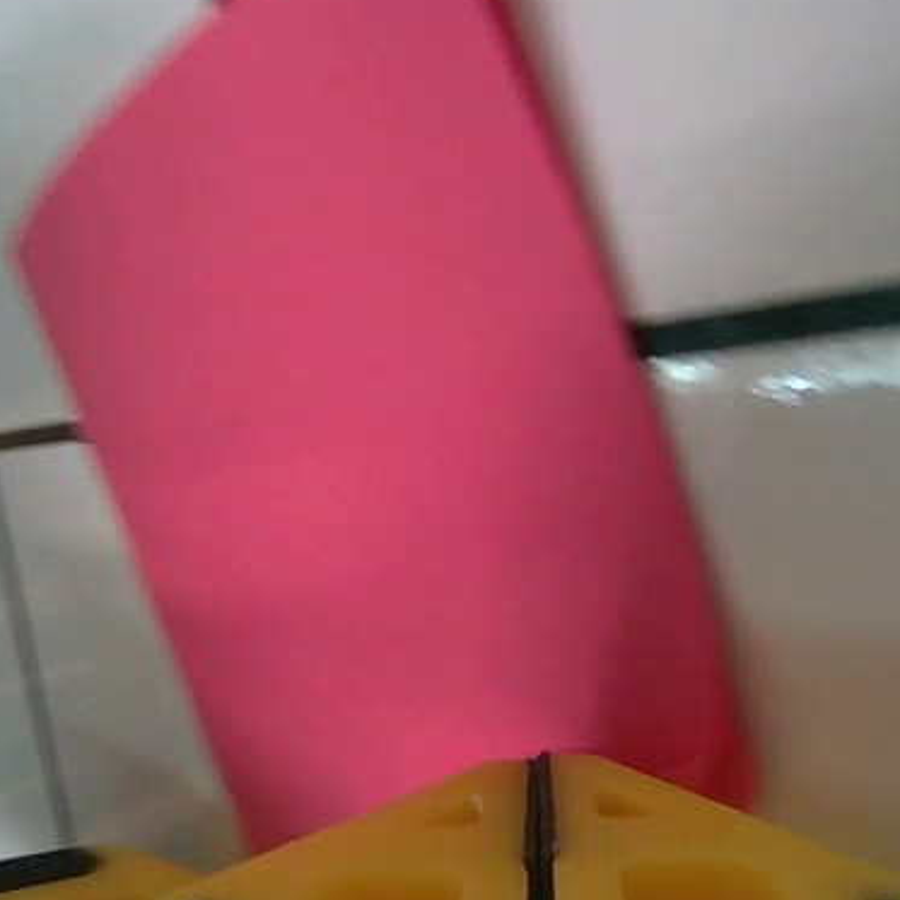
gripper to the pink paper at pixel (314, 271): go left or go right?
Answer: Left.
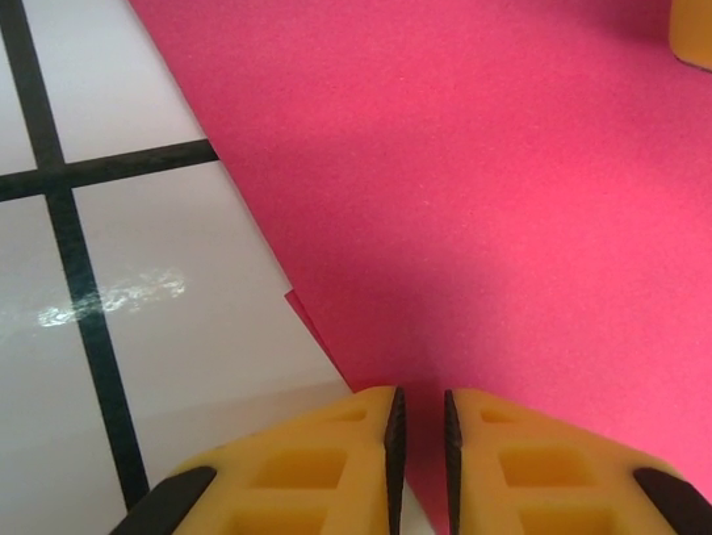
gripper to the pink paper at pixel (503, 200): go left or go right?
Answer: Right.
